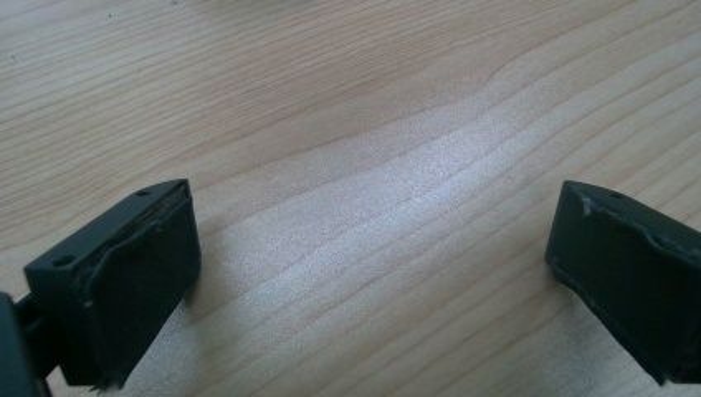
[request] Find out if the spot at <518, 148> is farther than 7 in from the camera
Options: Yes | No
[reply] No
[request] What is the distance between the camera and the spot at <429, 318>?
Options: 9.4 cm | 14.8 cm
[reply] 9.4 cm
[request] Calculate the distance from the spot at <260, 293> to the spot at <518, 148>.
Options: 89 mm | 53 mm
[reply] 89 mm
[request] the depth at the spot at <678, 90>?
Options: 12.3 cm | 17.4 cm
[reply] 12.3 cm
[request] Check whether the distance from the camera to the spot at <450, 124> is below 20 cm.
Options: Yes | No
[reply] Yes
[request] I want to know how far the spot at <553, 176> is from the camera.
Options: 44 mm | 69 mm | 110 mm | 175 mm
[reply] 110 mm
